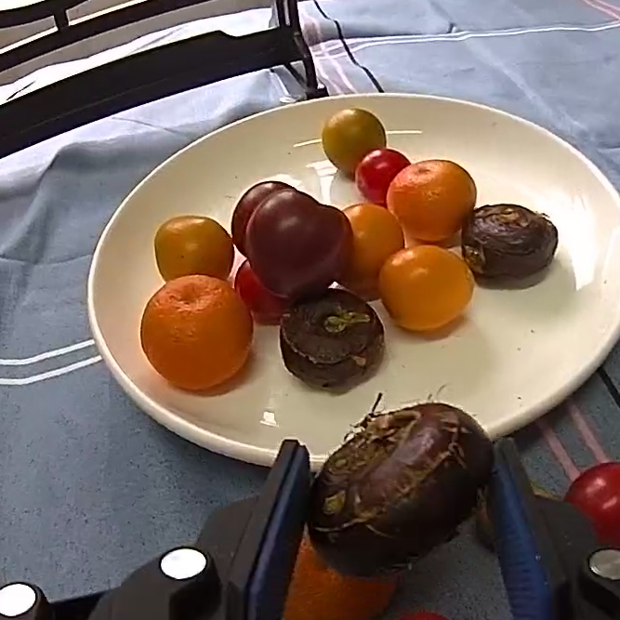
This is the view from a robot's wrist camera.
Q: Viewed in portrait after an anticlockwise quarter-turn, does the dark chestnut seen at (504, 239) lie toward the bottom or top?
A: Top.
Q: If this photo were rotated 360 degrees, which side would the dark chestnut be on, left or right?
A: Right.
